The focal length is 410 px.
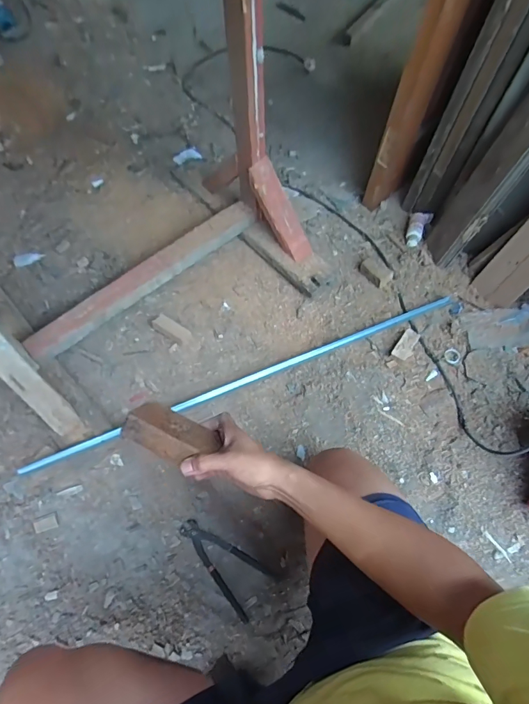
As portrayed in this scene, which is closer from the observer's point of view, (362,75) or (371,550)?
(371,550)

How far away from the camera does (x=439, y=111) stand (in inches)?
41.47

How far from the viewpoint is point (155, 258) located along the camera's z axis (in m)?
1.06

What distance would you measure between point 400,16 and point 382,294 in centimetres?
121.4

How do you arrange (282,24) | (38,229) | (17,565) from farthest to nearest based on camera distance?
(282,24) → (38,229) → (17,565)

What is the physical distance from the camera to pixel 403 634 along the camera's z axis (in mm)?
450

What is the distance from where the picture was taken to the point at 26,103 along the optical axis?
4.603 feet

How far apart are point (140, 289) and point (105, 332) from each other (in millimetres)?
135

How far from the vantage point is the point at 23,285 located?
44.02 inches

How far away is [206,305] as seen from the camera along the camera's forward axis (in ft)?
3.51

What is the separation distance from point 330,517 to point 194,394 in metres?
0.55

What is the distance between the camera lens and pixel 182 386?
95.8 cm

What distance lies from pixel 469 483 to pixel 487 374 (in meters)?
0.27

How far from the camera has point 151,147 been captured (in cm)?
131.1

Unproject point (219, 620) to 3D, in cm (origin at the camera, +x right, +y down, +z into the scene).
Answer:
(-8.5, 51.5, 72.4)

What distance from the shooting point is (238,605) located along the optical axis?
29.00 inches

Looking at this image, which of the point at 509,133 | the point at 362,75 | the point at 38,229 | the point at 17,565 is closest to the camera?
the point at 17,565

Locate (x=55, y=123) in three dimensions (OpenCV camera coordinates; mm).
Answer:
(-627, -675, 1358)

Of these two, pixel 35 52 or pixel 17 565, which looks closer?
pixel 17 565

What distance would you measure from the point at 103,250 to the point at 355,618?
41.10 inches

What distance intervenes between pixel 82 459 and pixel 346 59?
1.59m

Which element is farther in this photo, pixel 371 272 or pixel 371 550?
pixel 371 272

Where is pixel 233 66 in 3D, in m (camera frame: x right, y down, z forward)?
(-0.054, -0.529, 0.843)
